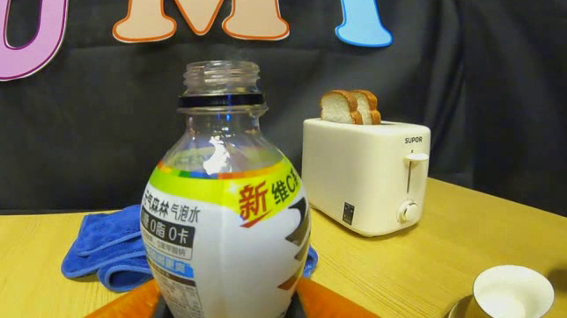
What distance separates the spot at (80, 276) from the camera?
Roughly 19.7 cm from the viewpoint.

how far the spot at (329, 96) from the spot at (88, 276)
They're about 40.5 cm apart.

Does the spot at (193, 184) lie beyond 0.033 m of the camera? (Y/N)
Y

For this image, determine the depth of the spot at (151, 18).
Maybe 39.2 cm.

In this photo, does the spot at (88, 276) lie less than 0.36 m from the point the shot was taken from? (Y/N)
Y

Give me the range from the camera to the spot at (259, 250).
Around 7.5 cm.

